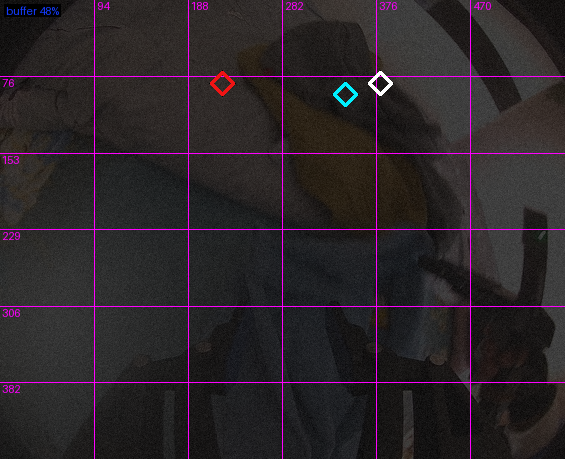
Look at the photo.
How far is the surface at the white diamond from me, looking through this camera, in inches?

8.2 inches

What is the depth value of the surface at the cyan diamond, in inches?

7.6 inches

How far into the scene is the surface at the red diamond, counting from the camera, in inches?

7.3 inches

